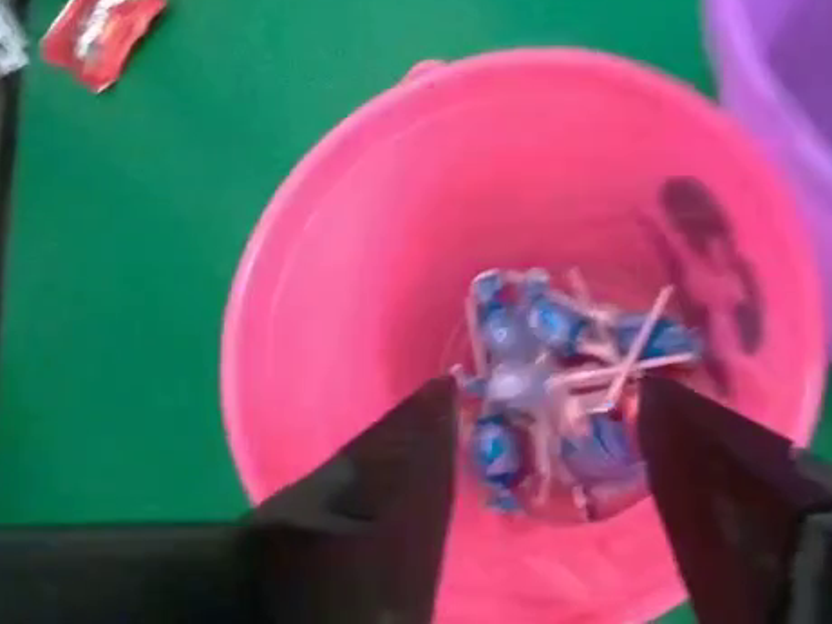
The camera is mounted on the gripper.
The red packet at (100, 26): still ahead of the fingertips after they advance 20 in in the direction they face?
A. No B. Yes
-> A
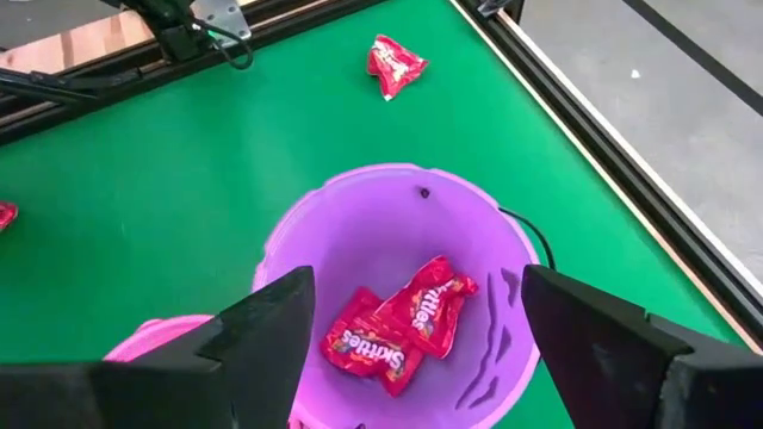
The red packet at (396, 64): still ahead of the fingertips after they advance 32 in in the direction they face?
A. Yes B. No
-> B
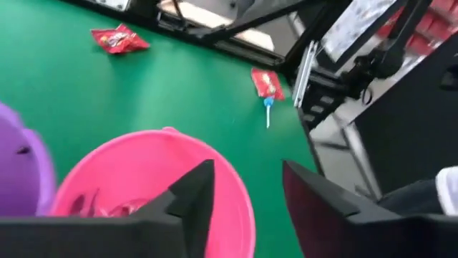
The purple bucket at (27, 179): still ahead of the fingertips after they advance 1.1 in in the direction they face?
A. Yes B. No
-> A
